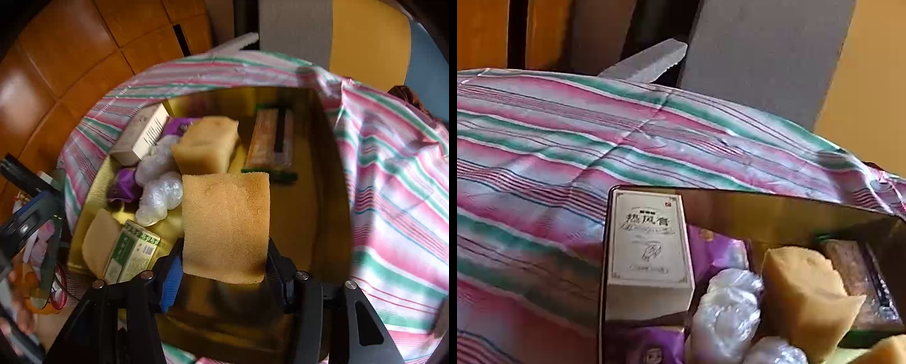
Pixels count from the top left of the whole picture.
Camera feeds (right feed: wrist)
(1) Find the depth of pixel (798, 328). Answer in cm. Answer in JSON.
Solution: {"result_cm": 22.9}
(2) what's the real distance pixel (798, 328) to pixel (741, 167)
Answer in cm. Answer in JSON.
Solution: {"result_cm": 25.9}
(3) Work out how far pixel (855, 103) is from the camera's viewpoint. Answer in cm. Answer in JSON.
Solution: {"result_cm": 95.2}
